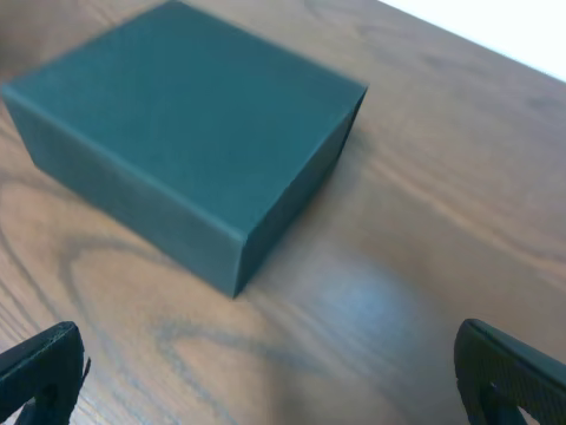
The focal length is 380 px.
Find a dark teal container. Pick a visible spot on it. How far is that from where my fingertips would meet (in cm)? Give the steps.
Where the fingertips would meet: pixel (262, 351), depth ≈ 9.5 cm
Dark teal container: pixel (184, 122), depth ≈ 25.5 cm
Forward = object depth − fingertip depth = 25.5 − 9.5 = 16.0 cm
Right of the fingertips ≈ -5.2 cm
Down from the fingertips ≈ -9.4 cm
Straight-line distance = √(forward² + right² + down²) = √(16.0² + (-5.2)² + (-9.4)²) = 19.3 cm
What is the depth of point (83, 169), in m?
0.265
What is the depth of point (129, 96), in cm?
26.3
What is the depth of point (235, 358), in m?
0.251
